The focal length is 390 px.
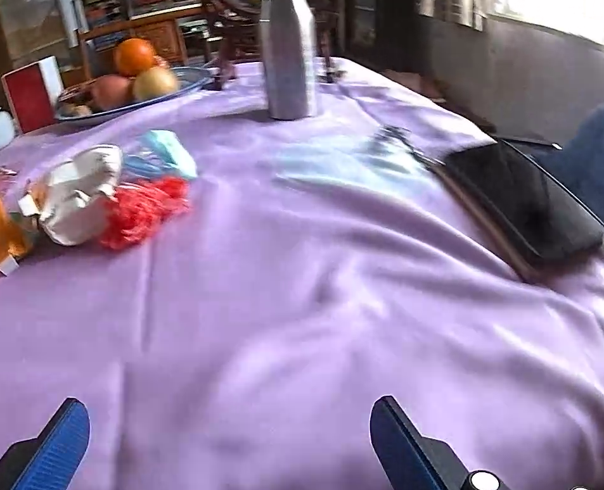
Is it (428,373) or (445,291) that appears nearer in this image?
(428,373)

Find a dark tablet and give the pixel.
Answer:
(528, 202)

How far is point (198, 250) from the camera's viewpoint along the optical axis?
25.6cm

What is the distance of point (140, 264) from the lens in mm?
245

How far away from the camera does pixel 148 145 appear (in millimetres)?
331

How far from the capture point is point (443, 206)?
11.68 inches

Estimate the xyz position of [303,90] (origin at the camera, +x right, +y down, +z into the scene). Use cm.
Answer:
(0.7, -19.7, 47.5)

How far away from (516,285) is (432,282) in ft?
0.186

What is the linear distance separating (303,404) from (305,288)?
82 millimetres

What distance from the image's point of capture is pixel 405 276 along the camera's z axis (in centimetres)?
22.9

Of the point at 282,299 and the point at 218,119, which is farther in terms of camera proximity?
the point at 218,119

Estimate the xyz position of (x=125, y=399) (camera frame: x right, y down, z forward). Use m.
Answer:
(-0.076, 0.067, 0.149)

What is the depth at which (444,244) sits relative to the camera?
0.254m

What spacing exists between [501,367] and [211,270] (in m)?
0.175

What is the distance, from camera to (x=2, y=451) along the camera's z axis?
0.377ft

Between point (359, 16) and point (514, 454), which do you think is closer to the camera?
point (514, 454)

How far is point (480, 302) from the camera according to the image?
0.205 meters
